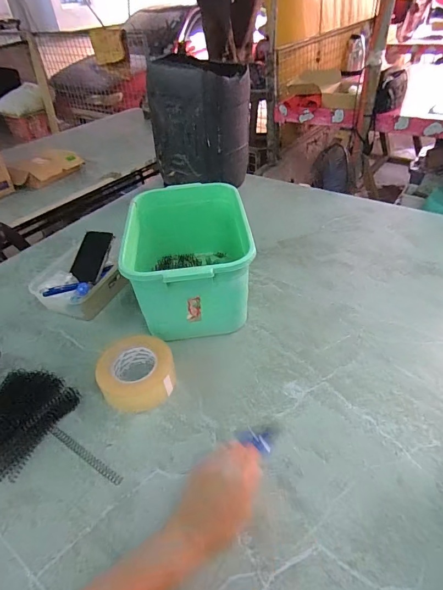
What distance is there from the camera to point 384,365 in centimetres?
63.2

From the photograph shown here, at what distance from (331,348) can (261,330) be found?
14.0 cm

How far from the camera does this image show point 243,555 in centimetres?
44.2

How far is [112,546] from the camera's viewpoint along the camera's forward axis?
46.1cm

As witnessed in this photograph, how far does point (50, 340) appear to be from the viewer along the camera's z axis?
0.763 meters

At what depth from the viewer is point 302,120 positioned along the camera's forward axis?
6.932 feet

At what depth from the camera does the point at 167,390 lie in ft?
2.008

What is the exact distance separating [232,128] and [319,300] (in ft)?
2.037

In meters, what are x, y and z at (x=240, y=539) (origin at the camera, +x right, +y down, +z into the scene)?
(0.024, 0.316, 0.453)

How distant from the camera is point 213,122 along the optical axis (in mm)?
1035

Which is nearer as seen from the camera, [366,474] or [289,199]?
[366,474]

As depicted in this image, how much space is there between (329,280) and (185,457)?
0.509 metres

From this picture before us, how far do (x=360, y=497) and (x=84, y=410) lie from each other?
1.502 feet

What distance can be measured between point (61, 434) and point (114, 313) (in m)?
0.294

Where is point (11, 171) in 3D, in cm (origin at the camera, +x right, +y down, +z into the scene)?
(-102.3, -60.5, 171.4)

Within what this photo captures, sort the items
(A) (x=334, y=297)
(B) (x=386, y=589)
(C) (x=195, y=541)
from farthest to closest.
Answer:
(A) (x=334, y=297) > (B) (x=386, y=589) > (C) (x=195, y=541)

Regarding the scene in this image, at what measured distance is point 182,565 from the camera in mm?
333

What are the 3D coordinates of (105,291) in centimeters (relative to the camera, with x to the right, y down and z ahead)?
(-26.3, -0.7, 80.0)

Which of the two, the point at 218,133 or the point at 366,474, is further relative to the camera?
the point at 218,133

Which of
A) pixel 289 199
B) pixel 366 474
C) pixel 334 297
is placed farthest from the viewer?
pixel 289 199

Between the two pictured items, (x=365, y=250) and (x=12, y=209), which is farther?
(x=12, y=209)

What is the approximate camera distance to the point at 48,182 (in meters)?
1.797

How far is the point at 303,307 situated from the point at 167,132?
748 mm
